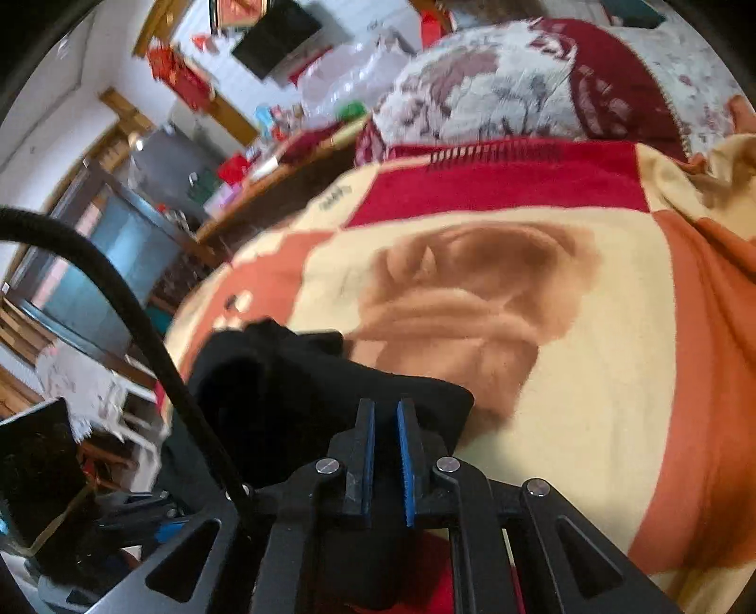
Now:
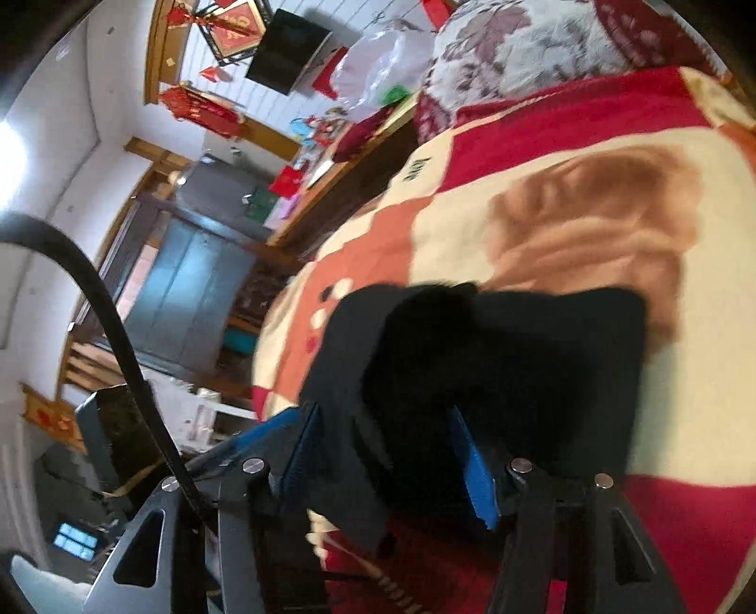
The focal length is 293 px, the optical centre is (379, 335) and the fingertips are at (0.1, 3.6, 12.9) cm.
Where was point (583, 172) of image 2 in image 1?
[468, 243]
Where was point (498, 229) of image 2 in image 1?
[374, 282]
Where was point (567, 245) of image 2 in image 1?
[430, 313]
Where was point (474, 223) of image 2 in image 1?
[357, 270]
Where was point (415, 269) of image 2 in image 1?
[299, 303]
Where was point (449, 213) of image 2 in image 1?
[343, 253]
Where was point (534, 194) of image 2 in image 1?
[415, 255]
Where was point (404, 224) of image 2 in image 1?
[303, 255]
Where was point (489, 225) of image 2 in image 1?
[368, 276]
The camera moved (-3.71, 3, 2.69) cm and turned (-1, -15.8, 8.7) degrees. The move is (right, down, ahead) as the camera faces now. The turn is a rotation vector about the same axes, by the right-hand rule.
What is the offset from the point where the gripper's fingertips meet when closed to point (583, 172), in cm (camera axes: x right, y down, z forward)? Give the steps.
In image 1: (468, 243)
Lens distortion: too large to triangulate
Estimated depth ≈ 13.7 cm
Right of the camera ≈ 13.6 cm
Down from the camera ≈ -10.9 cm
From the fingertips = (right, down, depth) - fingertips = (13.6, -10.9, 13.7) - (0.1, 3.6, 12.9) = (13.5, -14.5, 0.8) cm
Between the fingers? no
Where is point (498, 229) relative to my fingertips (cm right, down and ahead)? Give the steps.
In image 1: (374, 282)
Lens distortion: too large to triangulate
Estimated depth ≈ 19.6 cm
Right of the camera ≈ 8.9 cm
Down from the camera ≈ -7.9 cm
From the fingertips = (right, down, depth) - fingertips = (8.9, -7.9, 19.6) - (0.1, 3.6, 12.9) = (8.8, -11.5, 6.7) cm
Between the fingers? no
